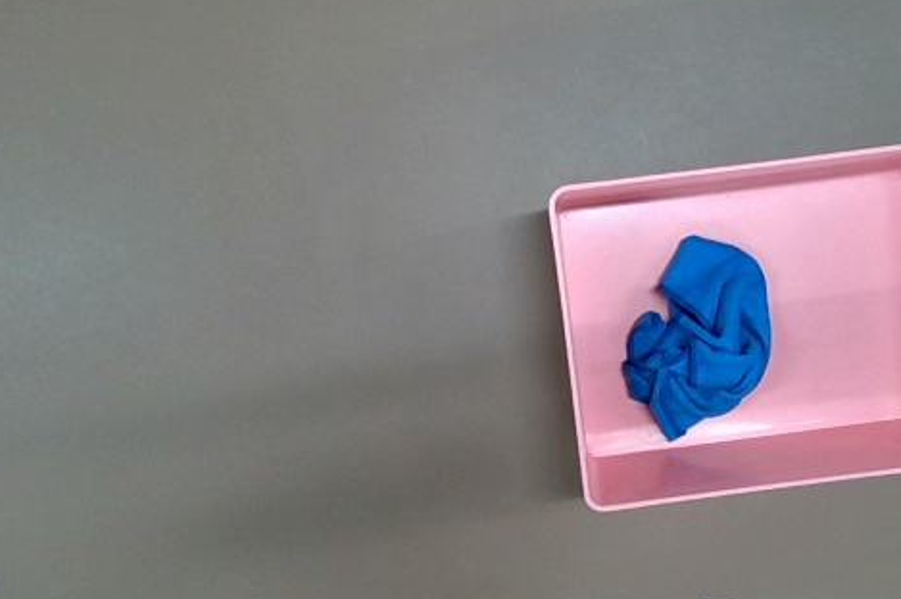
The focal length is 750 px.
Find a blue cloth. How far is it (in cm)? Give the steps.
Location: (694, 363)
Opposite edges: (658, 420), (751, 257)
Size in pixels = √((751 − 658)² + (420 − 257)²) = 188 px
Actual size ≈ 15.6 cm
Depth = focal length × actual size ÷ size in pixels = 750 × 15.6 ÷ 188 = 62.2 cm
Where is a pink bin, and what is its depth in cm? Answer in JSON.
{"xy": [878, 246], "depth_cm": 62.4}
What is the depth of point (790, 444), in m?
0.631
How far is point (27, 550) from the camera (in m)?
0.664
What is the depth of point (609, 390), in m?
0.645
